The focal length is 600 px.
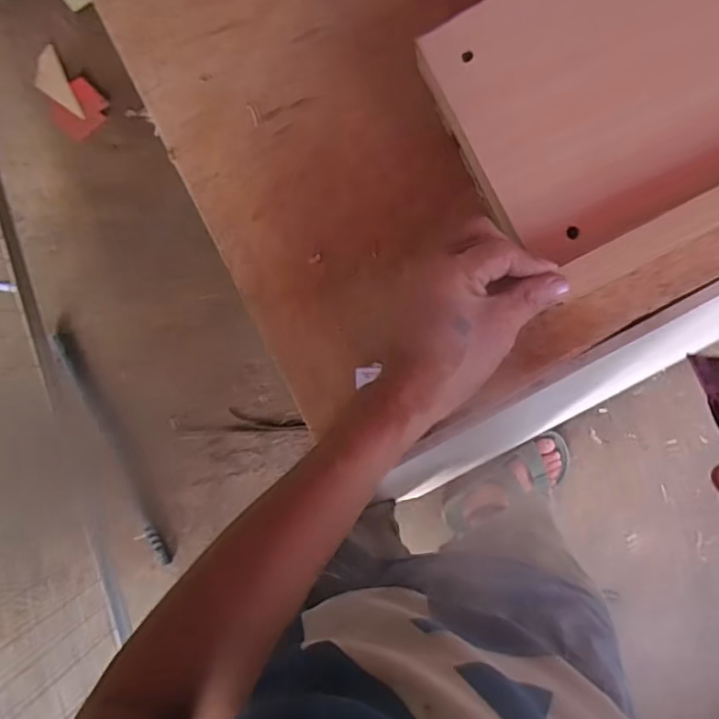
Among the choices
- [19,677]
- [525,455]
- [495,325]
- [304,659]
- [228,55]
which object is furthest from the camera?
[525,455]

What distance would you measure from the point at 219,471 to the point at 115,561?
26.5 centimetres

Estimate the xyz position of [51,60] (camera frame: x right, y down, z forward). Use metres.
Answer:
(-0.642, -0.624, 1.254)

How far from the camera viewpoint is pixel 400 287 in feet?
1.472

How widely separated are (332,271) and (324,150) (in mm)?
90

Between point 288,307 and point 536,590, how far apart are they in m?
0.332

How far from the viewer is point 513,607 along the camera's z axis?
49.4 cm

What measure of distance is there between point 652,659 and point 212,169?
132.4 centimetres

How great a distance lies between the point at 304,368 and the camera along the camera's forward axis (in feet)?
1.481

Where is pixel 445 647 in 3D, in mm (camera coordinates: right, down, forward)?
(52, 175, 366)

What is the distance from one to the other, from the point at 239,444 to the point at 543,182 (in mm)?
1018

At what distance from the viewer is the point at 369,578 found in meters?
0.533

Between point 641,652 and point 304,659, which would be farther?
point 641,652

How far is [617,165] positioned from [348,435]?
9.90 inches

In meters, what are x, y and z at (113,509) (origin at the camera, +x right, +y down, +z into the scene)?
(-0.511, 0.311, 1.249)

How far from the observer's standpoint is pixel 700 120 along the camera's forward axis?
0.394m

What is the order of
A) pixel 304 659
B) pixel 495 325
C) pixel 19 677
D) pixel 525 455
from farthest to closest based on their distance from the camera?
pixel 525 455
pixel 19 677
pixel 304 659
pixel 495 325

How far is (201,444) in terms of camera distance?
1.286 meters

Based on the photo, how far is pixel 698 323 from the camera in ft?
3.904

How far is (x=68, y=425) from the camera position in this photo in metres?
1.244

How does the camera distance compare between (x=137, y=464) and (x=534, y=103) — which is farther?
(x=137, y=464)

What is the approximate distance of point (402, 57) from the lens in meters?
0.445

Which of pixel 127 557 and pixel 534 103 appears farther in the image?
pixel 127 557
